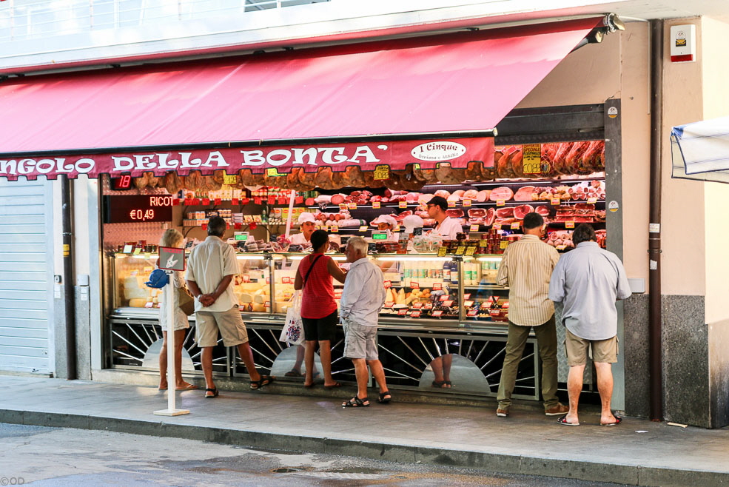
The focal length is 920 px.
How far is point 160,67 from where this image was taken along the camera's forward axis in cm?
1102

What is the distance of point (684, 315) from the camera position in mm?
8539

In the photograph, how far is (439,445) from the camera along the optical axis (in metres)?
7.84

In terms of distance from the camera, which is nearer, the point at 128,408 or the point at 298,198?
the point at 128,408

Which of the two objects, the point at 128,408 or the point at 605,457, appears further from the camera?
the point at 128,408

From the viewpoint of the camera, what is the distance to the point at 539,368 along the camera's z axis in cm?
940

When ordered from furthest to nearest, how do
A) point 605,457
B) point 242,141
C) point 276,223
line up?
point 276,223 → point 242,141 → point 605,457

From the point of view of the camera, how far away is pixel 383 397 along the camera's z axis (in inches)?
390

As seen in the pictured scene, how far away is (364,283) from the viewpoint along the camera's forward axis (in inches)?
380

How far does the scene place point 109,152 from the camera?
30.8 feet

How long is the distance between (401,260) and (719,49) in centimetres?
399

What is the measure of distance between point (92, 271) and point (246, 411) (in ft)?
11.7

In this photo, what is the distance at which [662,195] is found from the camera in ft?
28.3

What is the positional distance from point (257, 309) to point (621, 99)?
5.01m

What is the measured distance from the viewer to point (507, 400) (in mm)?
9031

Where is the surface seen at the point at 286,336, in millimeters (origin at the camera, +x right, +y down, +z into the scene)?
(-899, 1075, 10656)

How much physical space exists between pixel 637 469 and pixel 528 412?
233 centimetres

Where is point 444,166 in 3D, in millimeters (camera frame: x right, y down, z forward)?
(706, -683, 8133)

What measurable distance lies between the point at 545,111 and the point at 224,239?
5231mm

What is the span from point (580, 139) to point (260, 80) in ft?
11.3

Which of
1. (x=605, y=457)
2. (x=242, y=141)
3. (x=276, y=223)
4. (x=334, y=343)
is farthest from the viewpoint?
(x=276, y=223)

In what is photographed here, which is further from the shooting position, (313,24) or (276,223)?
(276,223)

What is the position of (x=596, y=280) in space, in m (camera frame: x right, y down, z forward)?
(2.12, 0.33, 8.41)
